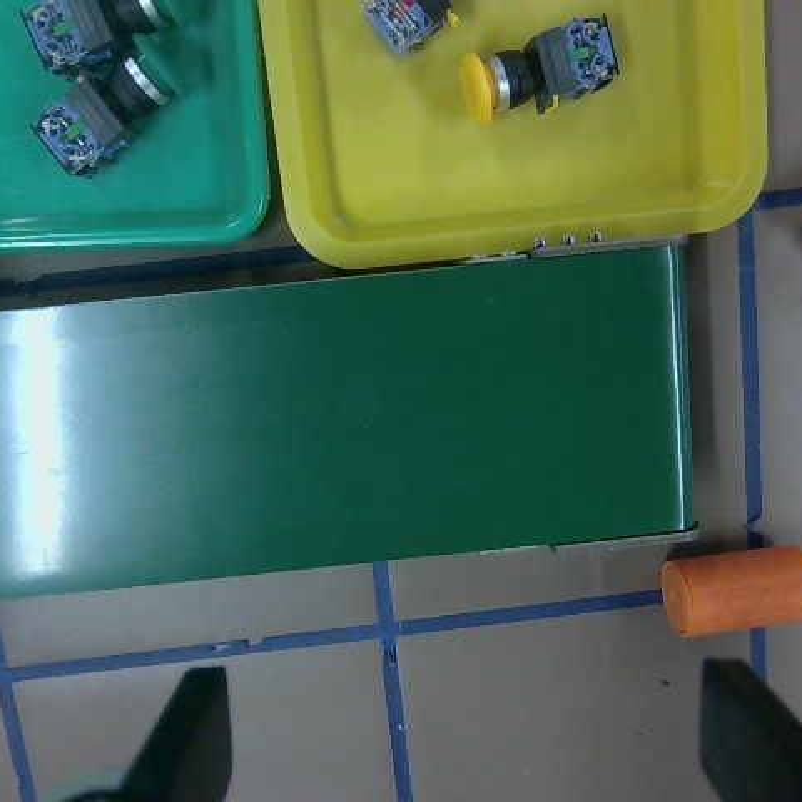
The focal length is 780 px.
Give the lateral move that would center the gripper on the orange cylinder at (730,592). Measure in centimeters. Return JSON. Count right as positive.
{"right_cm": 17.9}

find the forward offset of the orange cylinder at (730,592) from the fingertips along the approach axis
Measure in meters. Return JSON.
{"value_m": 0.292}

